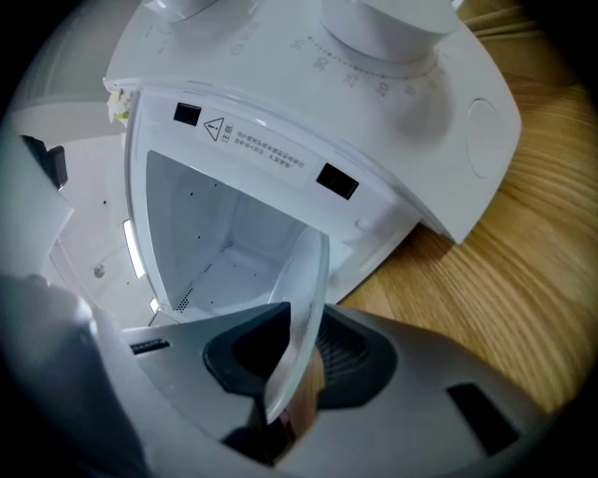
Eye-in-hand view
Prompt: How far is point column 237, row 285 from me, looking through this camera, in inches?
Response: Looks like 12.4 inches.

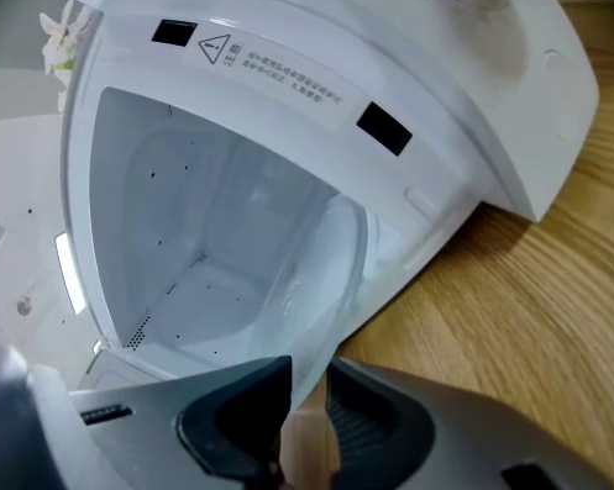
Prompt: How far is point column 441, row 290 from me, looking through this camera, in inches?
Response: Looks like 3.8 inches.

